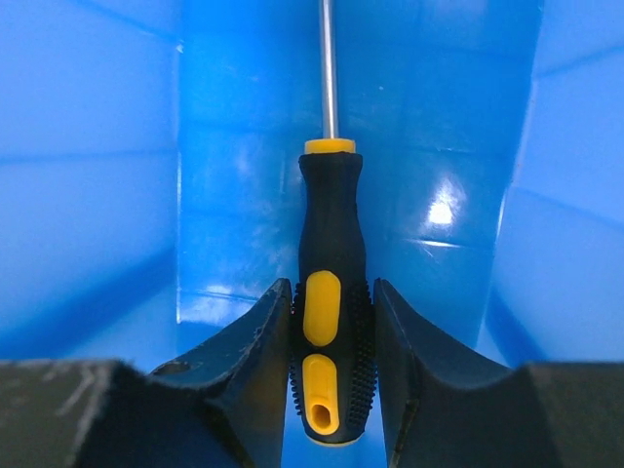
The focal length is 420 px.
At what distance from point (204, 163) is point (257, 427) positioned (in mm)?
118

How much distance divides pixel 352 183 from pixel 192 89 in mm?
74

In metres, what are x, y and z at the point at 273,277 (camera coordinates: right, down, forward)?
(-0.015, 0.018, 0.173)

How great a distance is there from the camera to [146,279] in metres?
0.153

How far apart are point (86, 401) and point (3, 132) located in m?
0.081

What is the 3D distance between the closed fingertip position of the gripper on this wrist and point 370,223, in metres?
0.031

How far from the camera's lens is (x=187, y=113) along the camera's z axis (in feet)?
0.530

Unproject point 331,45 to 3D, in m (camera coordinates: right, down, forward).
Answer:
(0.007, -0.066, 0.147)

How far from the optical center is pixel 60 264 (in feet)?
0.364

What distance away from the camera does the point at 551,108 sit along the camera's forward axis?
0.128 meters

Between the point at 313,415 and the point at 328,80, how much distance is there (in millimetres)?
112

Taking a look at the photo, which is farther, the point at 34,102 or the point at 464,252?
the point at 464,252

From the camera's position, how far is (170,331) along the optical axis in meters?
0.175

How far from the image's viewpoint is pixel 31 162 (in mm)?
98

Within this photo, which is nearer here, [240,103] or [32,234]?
[32,234]

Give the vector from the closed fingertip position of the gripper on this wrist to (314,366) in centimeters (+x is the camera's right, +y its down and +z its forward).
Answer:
(-0.8, 2.1, -2.1)

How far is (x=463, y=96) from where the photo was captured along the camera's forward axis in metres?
0.148

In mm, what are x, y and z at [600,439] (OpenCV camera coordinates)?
(21, 15, 29)

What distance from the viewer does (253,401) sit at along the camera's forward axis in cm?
6.5

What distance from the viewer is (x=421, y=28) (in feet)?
0.477

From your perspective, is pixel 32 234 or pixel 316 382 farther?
pixel 316 382

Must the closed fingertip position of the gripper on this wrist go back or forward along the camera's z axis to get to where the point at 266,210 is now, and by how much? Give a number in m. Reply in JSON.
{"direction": "forward", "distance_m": 0.018}

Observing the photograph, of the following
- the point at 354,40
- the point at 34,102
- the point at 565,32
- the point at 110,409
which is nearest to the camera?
the point at 110,409

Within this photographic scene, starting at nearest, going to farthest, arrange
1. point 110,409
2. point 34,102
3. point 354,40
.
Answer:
point 110,409 < point 34,102 < point 354,40

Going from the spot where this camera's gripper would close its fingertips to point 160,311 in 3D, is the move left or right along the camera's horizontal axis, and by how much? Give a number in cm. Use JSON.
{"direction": "left", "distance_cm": 6.6}

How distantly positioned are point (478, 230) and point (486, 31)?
7.1cm

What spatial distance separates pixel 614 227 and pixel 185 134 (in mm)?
142
